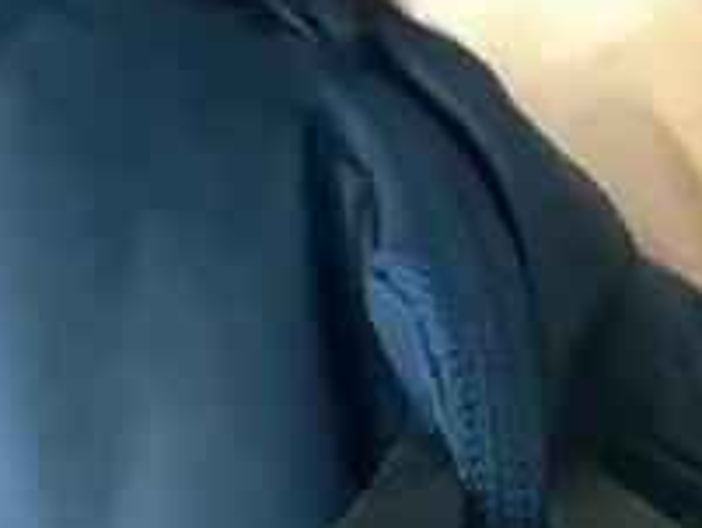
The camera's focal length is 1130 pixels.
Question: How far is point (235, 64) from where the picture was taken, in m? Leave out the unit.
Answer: 0.155

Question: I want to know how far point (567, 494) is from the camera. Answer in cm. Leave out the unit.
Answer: 8.9

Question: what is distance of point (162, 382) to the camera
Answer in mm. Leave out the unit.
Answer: 142

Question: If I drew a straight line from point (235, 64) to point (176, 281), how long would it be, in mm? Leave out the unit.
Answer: 31

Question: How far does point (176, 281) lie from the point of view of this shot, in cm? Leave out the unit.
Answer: 14.7

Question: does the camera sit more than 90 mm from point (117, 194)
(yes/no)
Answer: Yes.

